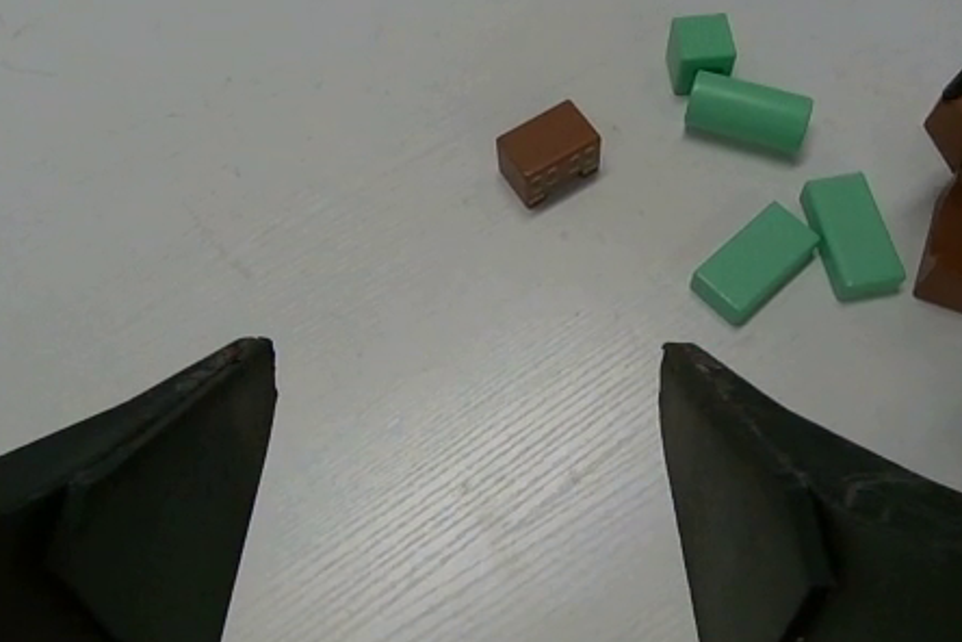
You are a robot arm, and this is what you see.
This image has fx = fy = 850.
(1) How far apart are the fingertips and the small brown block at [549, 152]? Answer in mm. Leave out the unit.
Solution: 282
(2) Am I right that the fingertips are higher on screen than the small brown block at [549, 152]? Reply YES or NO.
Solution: NO.
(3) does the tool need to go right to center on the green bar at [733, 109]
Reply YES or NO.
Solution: YES.
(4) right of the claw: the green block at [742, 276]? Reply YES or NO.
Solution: YES.
